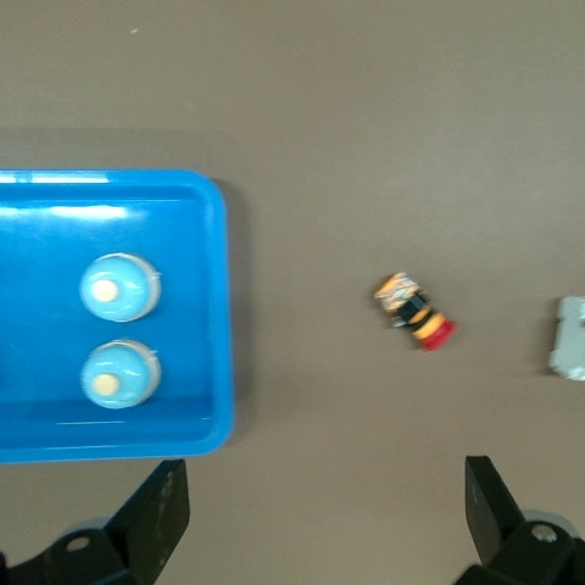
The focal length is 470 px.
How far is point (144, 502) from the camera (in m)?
0.12
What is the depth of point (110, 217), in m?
0.44
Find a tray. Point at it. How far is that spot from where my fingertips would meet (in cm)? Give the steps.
Where the fingertips would meet: at (326, 466), depth ≈ 16.4 cm
Tray: at (35, 224), depth ≈ 43.4 cm
Forward = object depth - fingertip depth = 43.4 - 16.4 = 27.0 cm
Right of the fingertips ≈ -28.8 cm
Down from the fingertips ≈ -12.4 cm
Total distance = √(forward² + right² + down²) = √(27.0² + (-28.8)² + (-12.4)²) = 41.4 cm
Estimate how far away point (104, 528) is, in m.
0.11
